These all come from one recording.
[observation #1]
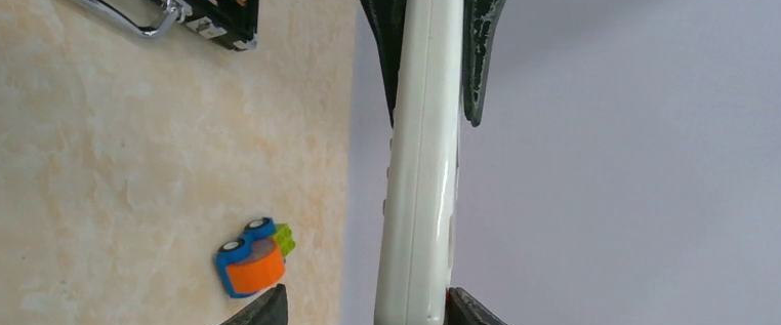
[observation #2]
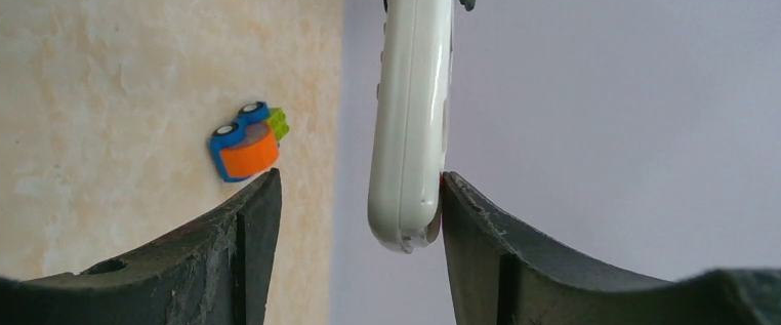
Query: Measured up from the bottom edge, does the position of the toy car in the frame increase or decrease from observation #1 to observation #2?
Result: Increase.
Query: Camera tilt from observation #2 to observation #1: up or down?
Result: Up.
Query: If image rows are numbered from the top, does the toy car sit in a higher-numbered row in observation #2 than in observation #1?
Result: No.
